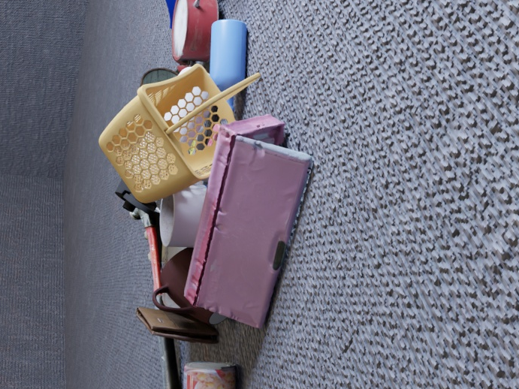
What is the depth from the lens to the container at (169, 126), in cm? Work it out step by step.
Edges: (201, 64), (133, 196)
Physical span across the line of sight ≈ 17.9 cm
Apparent span = √((201 - 133)² + (196 - 64)²) = 148 px
Focal length ≈ 690 px
Distance = focal length × physical span / apparent span = 690 × 17.9 / 148 = 83.5 cm
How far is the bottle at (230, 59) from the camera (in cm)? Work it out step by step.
Edges: (225, 19), (225, 89)
Physical span across the line of sight ≈ 9.6 cm
Apparent span = 89 - 19 = 70 px
Distance = focal length × physical span / apparent span = 690 × 9.6 / 70 = 94.6 cm
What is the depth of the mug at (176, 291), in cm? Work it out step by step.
Edges: (178, 251), (214, 324)
Physical span across the line of sight ≈ 10.8 cm
Apparent span = √((214 - 178)² + (324 - 251)²) = 81 px
Distance = focal length × physical span / apparent span = 690 × 10.8 / 81 = 92.0 cm
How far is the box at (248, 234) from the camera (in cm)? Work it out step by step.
Edges: (273, 117), (219, 314)
Physical span across the line of sight ≈ 23.1 cm
Apparent span = √((273 - 219)² + (314 - 117)²) = 204 px
Distance = focal length × physical span / apparent span = 690 × 23.1 / 204 = 78.1 cm
